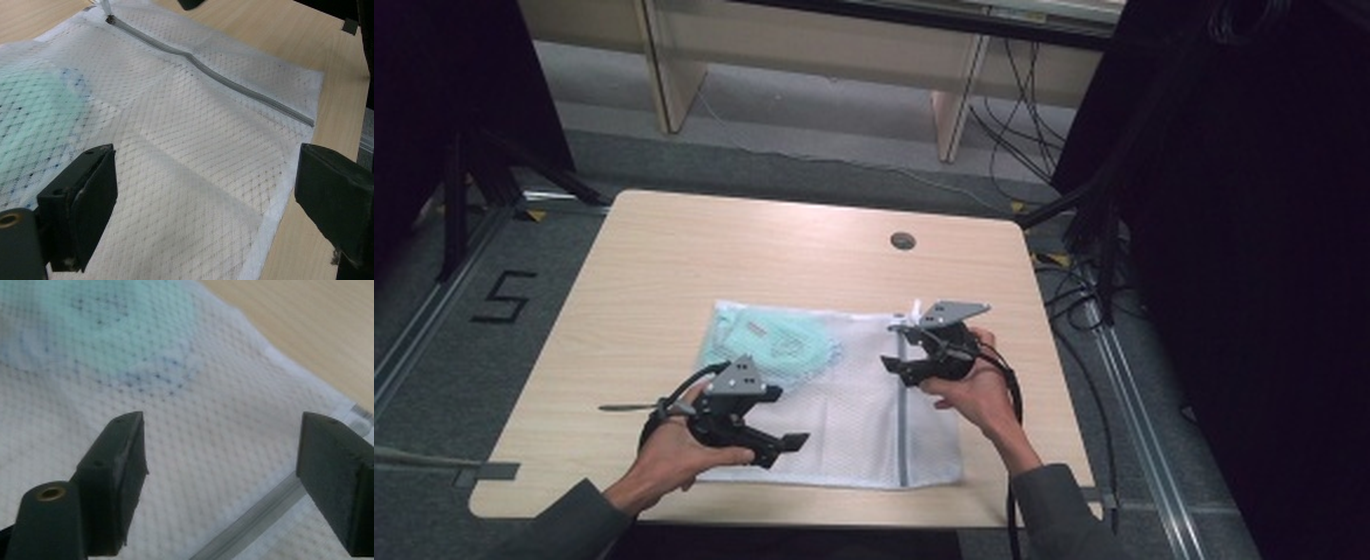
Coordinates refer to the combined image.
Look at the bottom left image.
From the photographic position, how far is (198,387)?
210mm

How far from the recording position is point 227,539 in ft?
0.542

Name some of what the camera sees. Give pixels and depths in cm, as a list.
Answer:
- green garment [90,312]: 23.3 cm

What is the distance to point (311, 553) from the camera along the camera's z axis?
162mm

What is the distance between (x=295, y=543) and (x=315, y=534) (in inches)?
0.48

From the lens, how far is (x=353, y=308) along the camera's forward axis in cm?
25.8

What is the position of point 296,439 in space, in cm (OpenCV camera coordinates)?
(6.8, 1.2, 19.3)

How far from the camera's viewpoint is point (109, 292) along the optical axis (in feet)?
0.800

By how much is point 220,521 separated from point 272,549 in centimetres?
3.0

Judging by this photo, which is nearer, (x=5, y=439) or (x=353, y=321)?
(x=5, y=439)

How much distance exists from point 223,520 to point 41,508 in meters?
0.123

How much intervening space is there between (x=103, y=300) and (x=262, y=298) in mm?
130

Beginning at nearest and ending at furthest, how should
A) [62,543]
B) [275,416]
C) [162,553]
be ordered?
[62,543] < [162,553] < [275,416]

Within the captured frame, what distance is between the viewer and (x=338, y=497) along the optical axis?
7.8 centimetres

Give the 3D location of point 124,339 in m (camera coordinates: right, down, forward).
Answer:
(-0.044, -0.057, 0.221)

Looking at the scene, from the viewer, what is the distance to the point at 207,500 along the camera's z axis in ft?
0.575

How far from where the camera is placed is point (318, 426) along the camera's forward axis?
0.090m

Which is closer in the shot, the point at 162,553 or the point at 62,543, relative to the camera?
the point at 62,543
